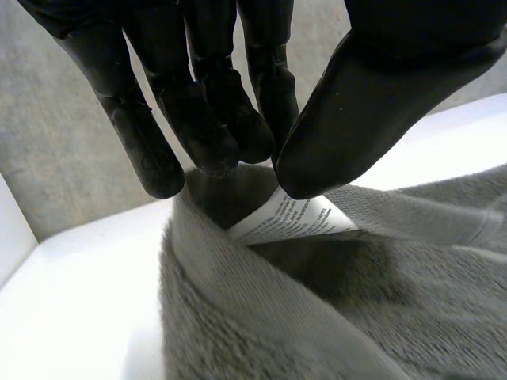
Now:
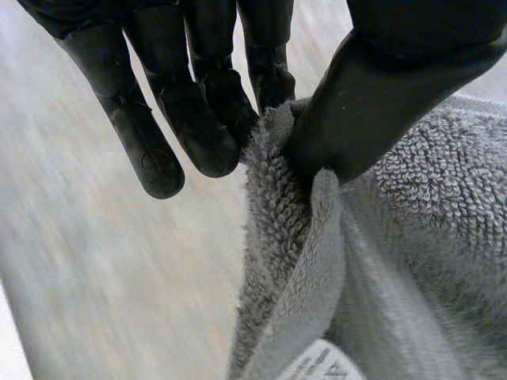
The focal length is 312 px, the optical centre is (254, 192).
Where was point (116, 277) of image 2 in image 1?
[42, 56]
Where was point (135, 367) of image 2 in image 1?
[64, 135]
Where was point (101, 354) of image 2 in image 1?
[33, 120]
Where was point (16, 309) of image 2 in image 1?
out of view
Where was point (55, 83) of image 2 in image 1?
out of view
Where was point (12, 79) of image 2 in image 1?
out of view
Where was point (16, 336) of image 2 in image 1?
out of view
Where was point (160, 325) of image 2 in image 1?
[85, 105]
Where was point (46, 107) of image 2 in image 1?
out of view
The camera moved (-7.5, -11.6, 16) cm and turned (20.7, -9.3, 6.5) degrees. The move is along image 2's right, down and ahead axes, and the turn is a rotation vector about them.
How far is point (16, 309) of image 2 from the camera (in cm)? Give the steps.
Same point in image 1: out of view, so can't triangulate
Estimated depth ≈ 44.6 cm
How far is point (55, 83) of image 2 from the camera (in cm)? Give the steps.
Same point in image 1: out of view, so can't triangulate
Estimated depth ≈ 49.0 cm
